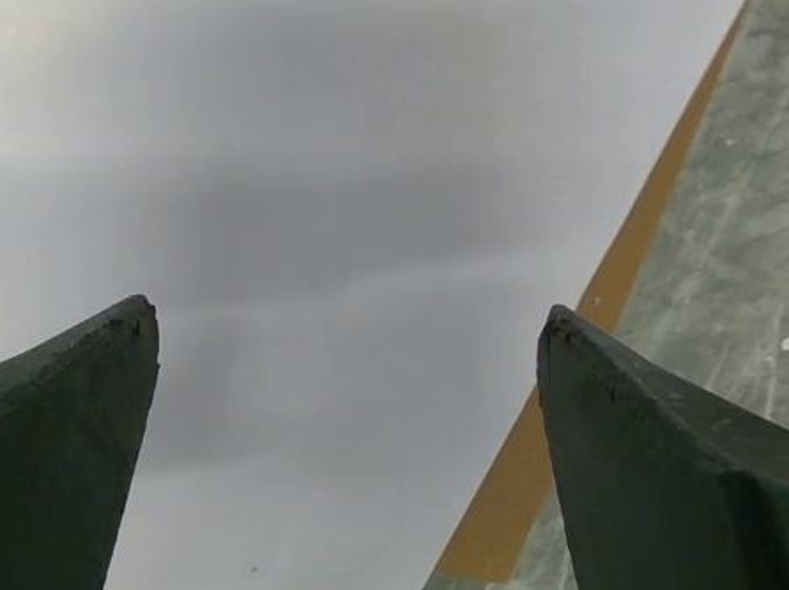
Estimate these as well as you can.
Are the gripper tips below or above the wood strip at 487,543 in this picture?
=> above
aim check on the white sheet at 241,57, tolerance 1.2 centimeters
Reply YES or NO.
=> NO
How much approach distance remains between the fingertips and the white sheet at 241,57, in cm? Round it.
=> 7
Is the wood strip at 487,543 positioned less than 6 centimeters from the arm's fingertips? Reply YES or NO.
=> NO
